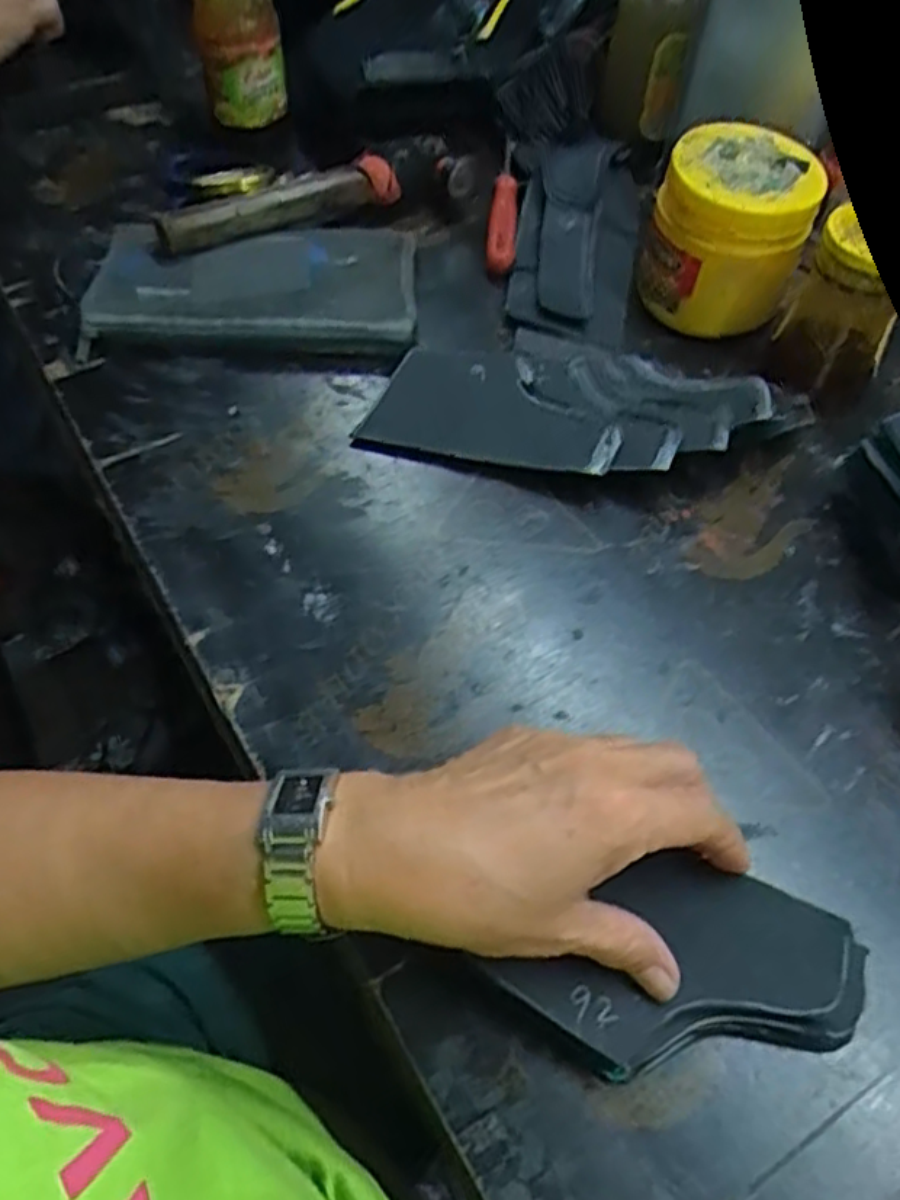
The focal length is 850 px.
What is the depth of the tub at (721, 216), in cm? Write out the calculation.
Opposite edges: (763, 126), (685, 336)
True size ~ 14.0 cm
Size in pixels = sqrt((763 - 685)**2 + (336 - 126)**2) = 224 px
Depth = focal length * true size / size in pixels = 850 * 14.0 / 224 = 53.1 cm
